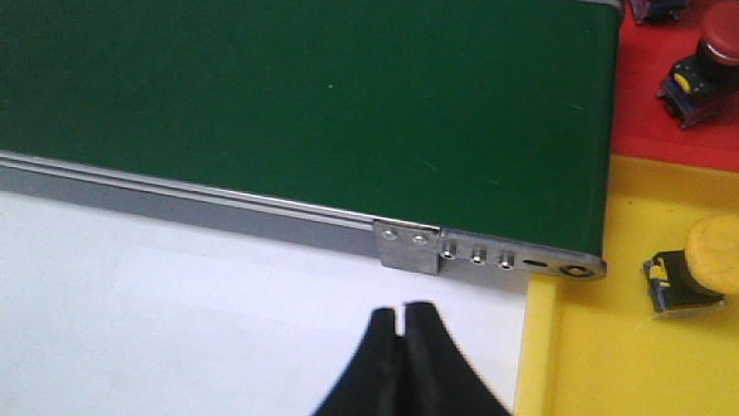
Which side of the frame, right or left, holds the yellow cap at (727,253)? -> Right
If the right half of the photo were blacked out, could you still see the part of the red tray at (733,142)? -> No
